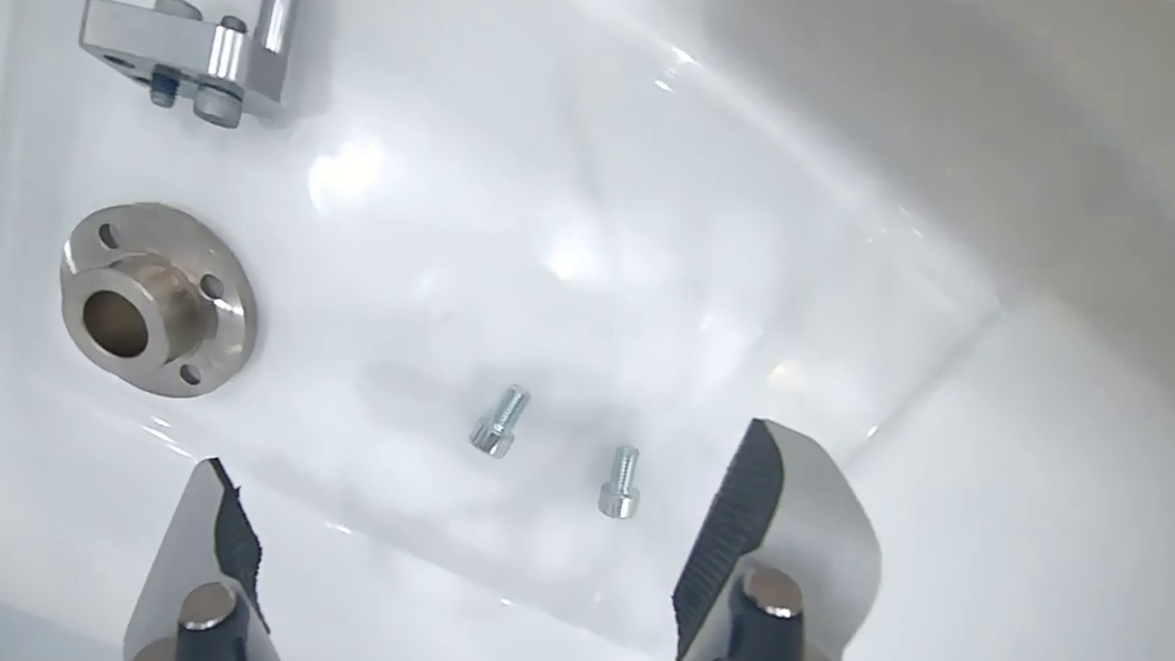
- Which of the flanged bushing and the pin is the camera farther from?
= flanged bushing
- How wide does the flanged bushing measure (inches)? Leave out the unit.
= 2.0
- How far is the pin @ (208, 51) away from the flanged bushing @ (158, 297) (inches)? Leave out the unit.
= 2.5
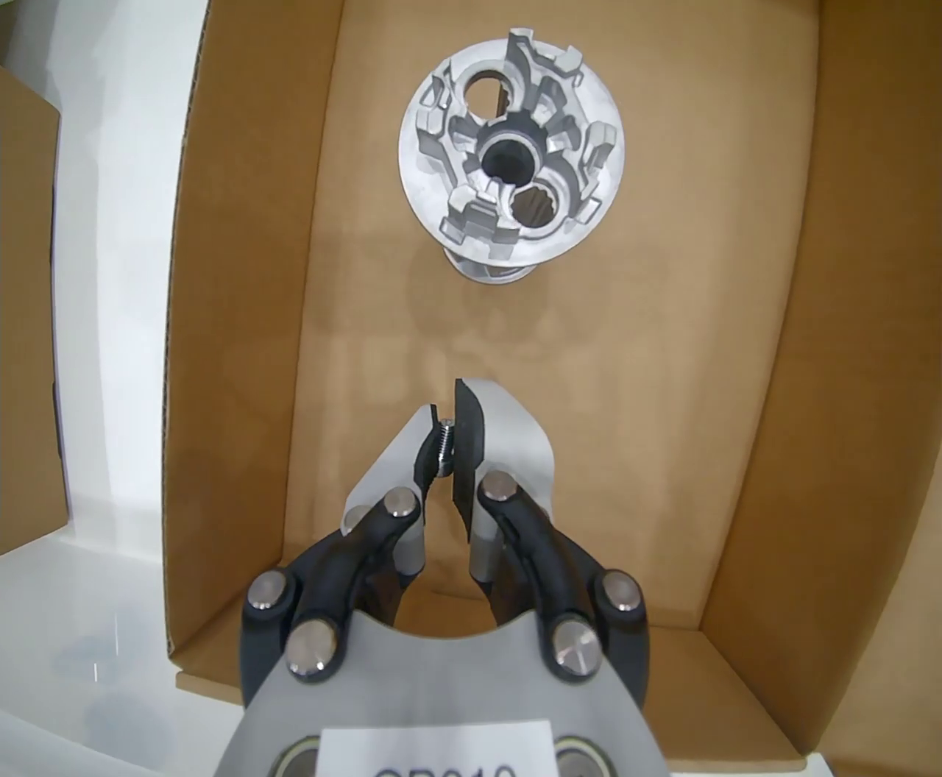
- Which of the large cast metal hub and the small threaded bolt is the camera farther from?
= small threaded bolt
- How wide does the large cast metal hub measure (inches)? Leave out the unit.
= 2.4
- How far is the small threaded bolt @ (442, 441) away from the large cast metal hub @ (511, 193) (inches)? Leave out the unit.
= 3.0
